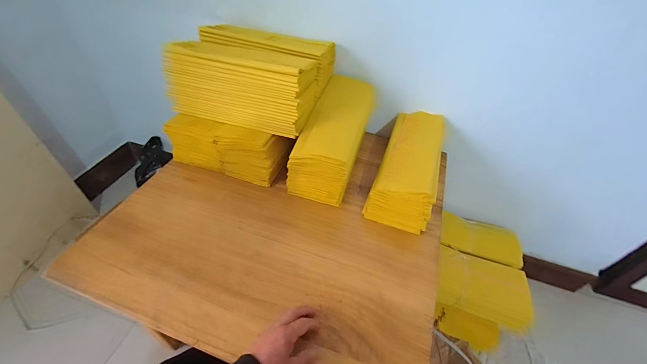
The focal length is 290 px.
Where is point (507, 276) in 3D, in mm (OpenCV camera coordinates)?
(477, 246, 757)

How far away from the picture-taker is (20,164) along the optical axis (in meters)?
0.866

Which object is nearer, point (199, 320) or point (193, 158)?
point (199, 320)

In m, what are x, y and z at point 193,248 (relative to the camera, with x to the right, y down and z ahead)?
(-0.252, 0.128, 0.566)

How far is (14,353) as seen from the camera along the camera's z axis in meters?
0.783

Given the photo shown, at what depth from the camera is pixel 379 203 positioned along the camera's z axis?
61.4 cm

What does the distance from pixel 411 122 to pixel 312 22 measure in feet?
3.022

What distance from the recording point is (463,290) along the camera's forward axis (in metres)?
0.759

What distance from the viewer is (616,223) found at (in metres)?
0.884

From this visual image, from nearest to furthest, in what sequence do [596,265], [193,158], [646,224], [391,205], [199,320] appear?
[199,320] → [391,205] → [193,158] → [646,224] → [596,265]

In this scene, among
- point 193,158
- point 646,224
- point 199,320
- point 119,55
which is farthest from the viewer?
point 119,55

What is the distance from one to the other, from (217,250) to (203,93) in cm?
32.4

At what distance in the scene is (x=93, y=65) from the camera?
1.019m

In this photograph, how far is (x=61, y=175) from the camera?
0.961 metres

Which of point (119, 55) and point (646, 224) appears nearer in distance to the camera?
point (646, 224)

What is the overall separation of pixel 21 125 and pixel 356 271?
1.042 metres

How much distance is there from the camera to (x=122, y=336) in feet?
2.719

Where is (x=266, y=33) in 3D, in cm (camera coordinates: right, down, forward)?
(-14.6, -37.8, 74.3)

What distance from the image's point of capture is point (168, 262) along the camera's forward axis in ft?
1.783

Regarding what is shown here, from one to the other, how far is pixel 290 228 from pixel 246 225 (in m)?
0.090

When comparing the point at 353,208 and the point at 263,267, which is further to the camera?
the point at 353,208

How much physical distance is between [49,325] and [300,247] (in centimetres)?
82.6

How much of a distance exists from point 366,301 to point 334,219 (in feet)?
0.616
